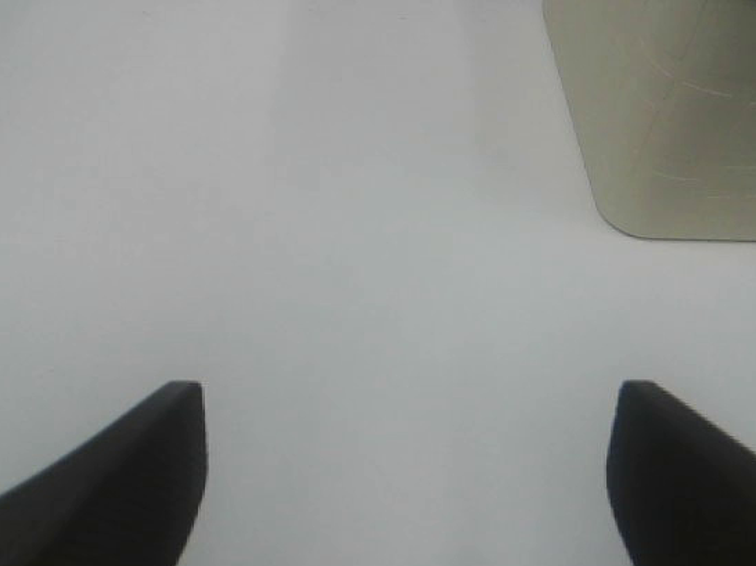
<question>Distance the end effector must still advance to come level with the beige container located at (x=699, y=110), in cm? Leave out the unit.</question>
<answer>27.5</answer>
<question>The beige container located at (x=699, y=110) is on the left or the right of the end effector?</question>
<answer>right</answer>
